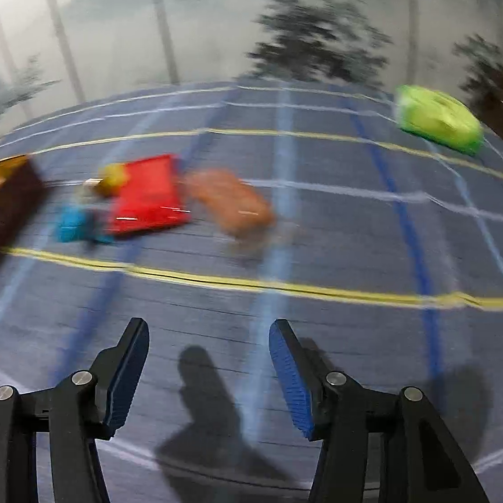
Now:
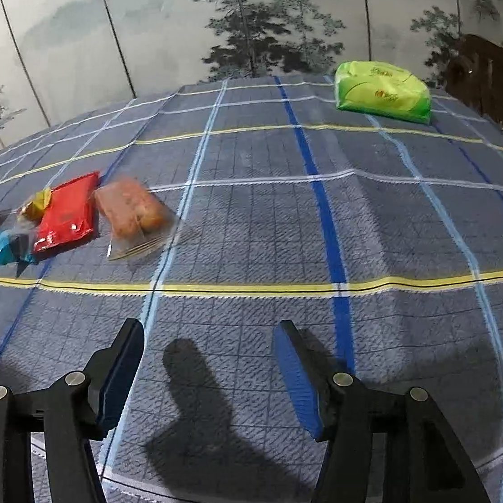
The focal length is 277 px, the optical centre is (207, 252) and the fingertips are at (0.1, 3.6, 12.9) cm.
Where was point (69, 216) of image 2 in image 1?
[155, 197]
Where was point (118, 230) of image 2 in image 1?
[225, 221]
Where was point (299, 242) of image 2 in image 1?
[391, 255]
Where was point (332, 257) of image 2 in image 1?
[418, 272]
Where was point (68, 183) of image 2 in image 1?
[141, 161]
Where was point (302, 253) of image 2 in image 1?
[395, 266]
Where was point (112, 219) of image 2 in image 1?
[216, 208]
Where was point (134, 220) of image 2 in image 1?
[245, 213]
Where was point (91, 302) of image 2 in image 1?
[201, 295]
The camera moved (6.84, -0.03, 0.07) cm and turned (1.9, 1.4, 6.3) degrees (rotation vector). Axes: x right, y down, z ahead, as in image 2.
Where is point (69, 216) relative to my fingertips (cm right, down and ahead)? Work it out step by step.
Match in image 1: (155, 197)
Lens distortion: too large to triangulate
Depth ≈ 21.7 cm
Right of the camera ≈ -11.8 cm
Down from the camera ≈ -3.1 cm
From the fingertips = (right, down, depth) − fingertips = (-11.8, -3.1, 21.7) − (0.1, 3.6, 12.9) = (-11.9, -6.7, 8.8) cm
Between the fingers? no
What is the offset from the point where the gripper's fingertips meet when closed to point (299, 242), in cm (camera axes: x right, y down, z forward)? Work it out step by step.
Match in image 1: (391, 255)
Lens distortion: too large to triangulate
Depth ≈ 16.4 cm
Right of the camera ≈ 5.7 cm
Down from the camera ≈ -0.6 cm
From the fingertips = (right, down, depth) − fingertips = (5.7, -0.6, 16.4) − (0.1, 3.6, 12.9) = (5.6, -4.2, 3.5) cm
Between the fingers? no
